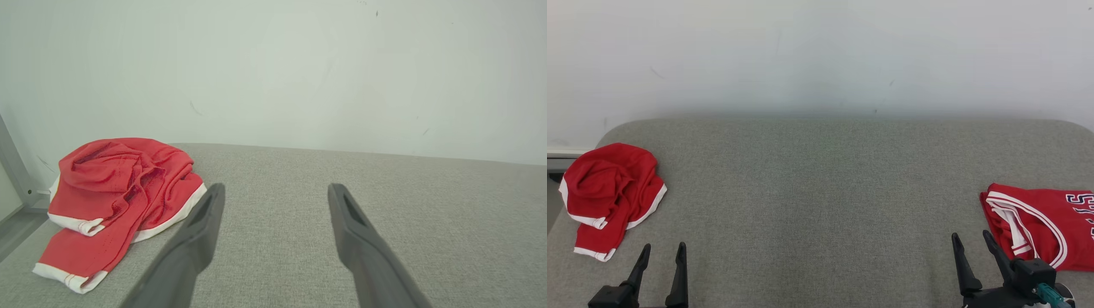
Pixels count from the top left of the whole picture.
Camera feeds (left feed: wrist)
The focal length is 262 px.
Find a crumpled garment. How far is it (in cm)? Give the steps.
Position in the image: (114, 193)
Edge pixels: (44, 250), (175, 147)
Size in pixels = √((175 − 44)² + (250 − 147)²) = 167 px
True size ≈ 18.4 cm
Depth = focal length × true size ÷ size in pixels = 262 × 18.4 ÷ 167 = 28.9 cm
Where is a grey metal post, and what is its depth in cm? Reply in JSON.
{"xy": [1, 149], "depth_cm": 60.8}
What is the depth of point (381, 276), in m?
0.064
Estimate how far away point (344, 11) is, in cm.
50.9
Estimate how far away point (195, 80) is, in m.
0.579
